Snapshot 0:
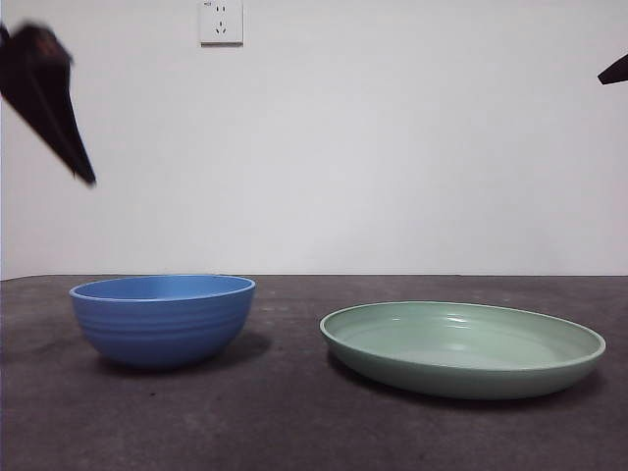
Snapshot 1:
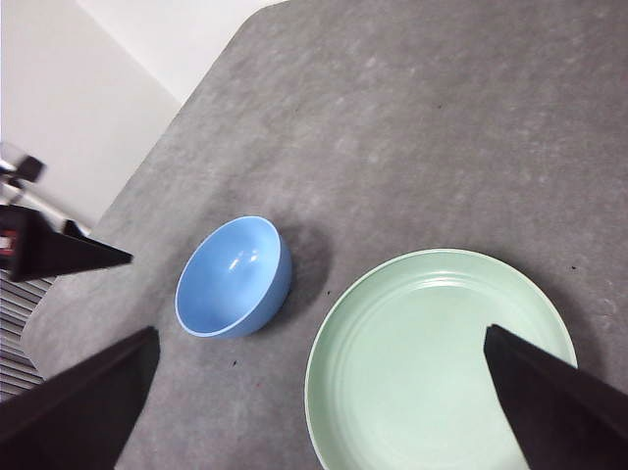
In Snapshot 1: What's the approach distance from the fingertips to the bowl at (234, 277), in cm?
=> 34.6 centimeters
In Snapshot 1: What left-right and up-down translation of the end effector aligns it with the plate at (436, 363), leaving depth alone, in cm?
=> right: 8.7 centimeters, down: 14.3 centimeters
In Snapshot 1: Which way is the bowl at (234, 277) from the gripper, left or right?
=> left
